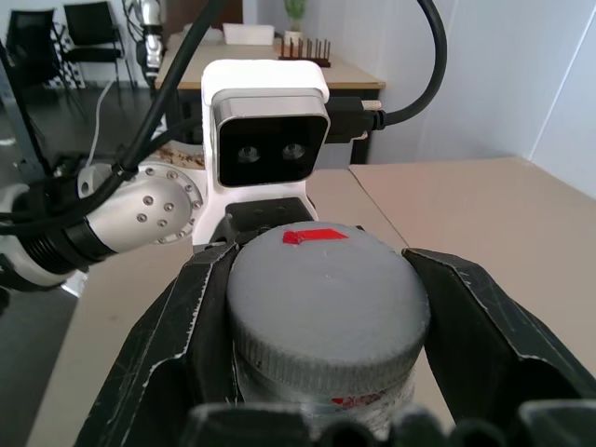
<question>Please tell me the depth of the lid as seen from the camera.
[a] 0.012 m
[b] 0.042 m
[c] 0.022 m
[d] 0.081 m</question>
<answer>d</answer>
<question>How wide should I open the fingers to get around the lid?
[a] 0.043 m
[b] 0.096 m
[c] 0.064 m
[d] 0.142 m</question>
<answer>a</answer>
